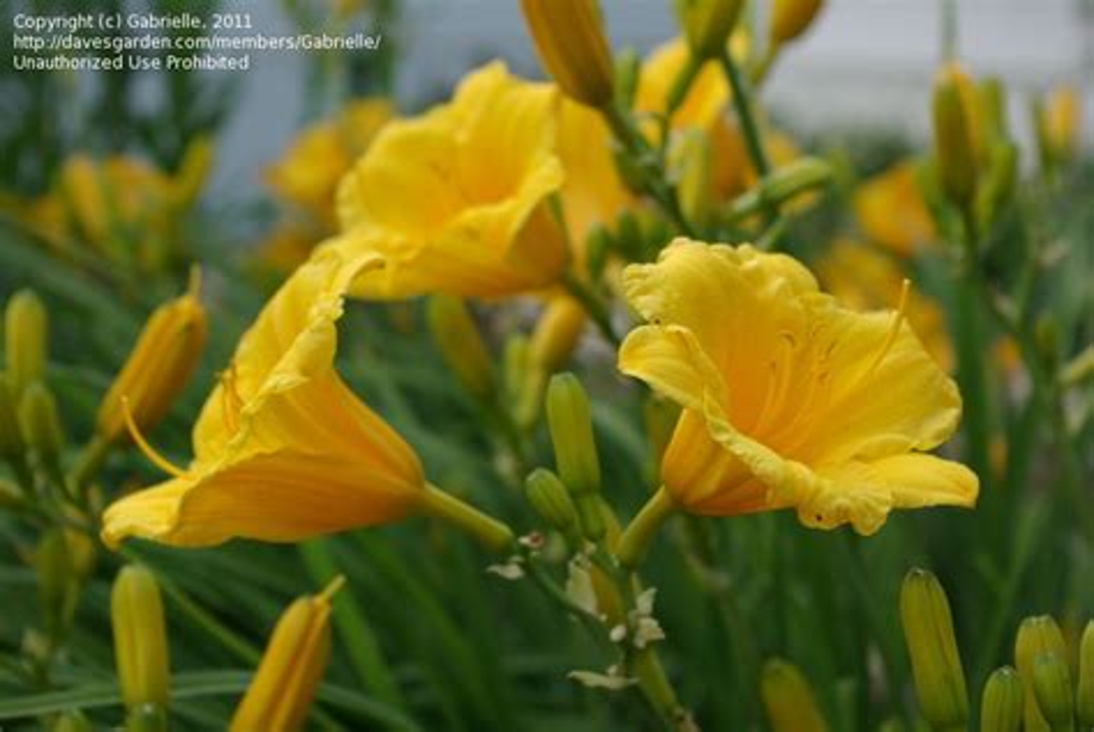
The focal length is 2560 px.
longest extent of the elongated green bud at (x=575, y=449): 30 millimeters
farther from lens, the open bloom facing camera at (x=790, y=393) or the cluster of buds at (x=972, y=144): the cluster of buds
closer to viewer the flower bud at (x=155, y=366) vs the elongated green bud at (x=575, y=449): the elongated green bud
